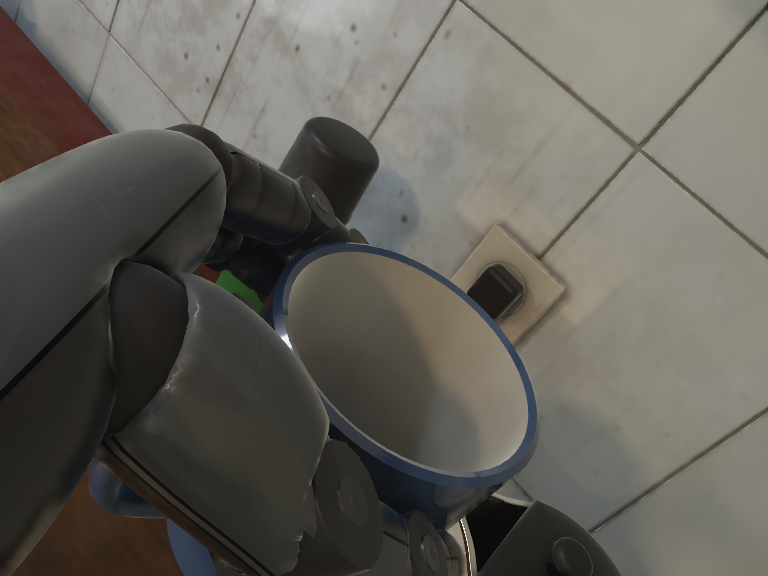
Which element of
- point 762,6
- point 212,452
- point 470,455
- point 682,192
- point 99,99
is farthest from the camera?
point 99,99

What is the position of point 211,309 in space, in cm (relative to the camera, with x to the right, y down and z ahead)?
(-2.4, 0.3, 8.8)

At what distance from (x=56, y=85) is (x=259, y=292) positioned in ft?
2.513

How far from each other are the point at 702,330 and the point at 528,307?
137 millimetres

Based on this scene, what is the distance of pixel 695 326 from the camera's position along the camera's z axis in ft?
1.588

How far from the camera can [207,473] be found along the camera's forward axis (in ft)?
0.284

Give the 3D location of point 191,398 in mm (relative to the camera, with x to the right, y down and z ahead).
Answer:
(-26, 15, 83)

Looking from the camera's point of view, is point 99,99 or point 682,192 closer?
point 682,192

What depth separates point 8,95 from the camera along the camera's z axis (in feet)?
2.444

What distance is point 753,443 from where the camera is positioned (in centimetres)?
47.9

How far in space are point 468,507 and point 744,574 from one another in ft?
1.583

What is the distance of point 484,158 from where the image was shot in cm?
55.3

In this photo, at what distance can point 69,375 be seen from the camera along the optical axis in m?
0.068

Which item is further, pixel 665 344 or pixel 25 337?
pixel 665 344

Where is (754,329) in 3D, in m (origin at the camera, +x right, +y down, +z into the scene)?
(0.274, 0.031, 0.461)

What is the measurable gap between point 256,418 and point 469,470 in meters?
0.104

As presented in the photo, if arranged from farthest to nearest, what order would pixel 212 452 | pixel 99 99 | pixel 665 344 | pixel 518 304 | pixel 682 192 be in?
pixel 99 99, pixel 518 304, pixel 665 344, pixel 682 192, pixel 212 452

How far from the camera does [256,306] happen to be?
22.18 inches

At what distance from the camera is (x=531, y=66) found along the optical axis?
1.681ft

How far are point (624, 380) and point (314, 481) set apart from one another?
476 mm

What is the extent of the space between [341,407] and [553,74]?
1.263ft

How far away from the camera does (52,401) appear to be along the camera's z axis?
0.065 m
